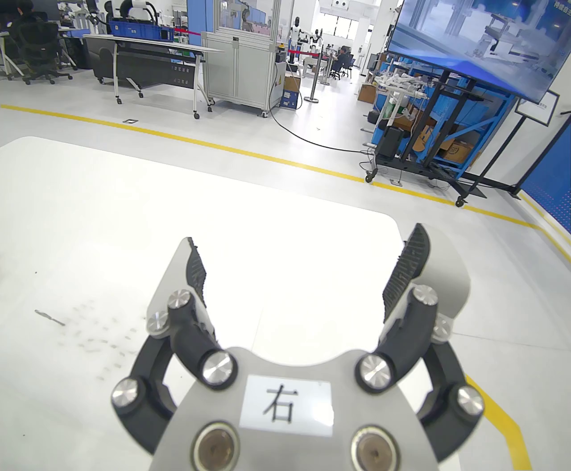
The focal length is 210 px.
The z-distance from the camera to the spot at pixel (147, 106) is 272 cm.
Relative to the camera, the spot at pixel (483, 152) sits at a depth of 239 cm.
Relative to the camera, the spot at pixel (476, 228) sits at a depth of 187 cm.
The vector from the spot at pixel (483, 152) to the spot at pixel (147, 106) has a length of 421 cm.
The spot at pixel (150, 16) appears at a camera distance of 286 cm.
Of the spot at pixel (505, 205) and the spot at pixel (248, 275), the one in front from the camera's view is the spot at pixel (248, 275).
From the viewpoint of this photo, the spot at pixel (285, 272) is 35 cm away.
